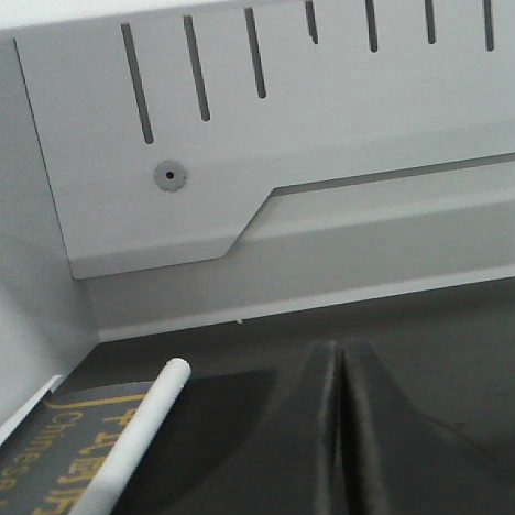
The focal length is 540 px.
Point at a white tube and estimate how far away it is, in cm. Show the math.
Location: (125, 445)
Opposite edges: (116, 440), (142, 456)
Apparent span = √((142 - 116)² + (456 - 440)²) = 31 px
Real span ≈ 3.2 cm
Depth = focal length × real span / apparent span = 540 × 3.2 / 31 = 55.7 cm
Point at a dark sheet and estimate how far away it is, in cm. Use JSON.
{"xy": [55, 467], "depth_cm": 60.6}
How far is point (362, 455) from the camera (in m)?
0.082
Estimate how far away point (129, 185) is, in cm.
92.4
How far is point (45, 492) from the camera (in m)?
0.563
